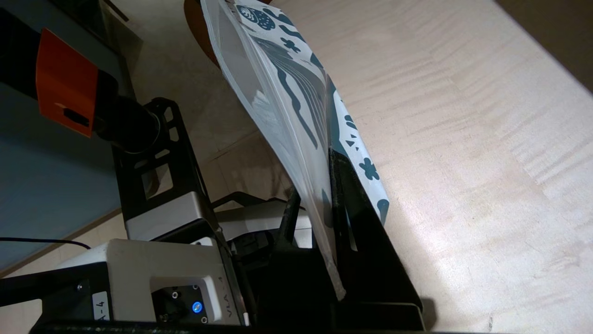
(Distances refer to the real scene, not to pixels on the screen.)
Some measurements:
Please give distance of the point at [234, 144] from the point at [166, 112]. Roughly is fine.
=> 0.64m.
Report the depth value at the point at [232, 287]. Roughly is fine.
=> 0.48m.
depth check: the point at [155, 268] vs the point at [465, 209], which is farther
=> The point at [155, 268].
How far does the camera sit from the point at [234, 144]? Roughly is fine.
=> 1.25m.
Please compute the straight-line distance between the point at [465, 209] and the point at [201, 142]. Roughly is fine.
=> 1.21m.
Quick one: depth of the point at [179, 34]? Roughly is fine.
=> 1.57m.
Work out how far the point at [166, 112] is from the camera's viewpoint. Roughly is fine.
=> 0.61m.
